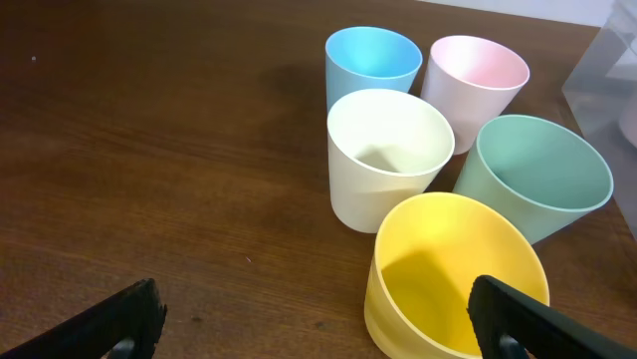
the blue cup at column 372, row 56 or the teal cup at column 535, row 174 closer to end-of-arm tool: The teal cup
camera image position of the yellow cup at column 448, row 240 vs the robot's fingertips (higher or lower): Higher
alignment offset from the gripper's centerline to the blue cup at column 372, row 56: Right by 47 mm / up by 45 mm
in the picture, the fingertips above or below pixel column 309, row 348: Above
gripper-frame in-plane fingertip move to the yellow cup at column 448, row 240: Right by 74 mm / down by 39 mm
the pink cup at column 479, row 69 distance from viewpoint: 285 mm
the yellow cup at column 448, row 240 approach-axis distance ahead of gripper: 79 mm
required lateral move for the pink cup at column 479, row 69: Right
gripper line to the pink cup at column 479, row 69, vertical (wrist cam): Up by 35 mm
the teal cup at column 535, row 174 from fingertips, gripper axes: Right by 156 mm / down by 25 mm / forward by 138 mm
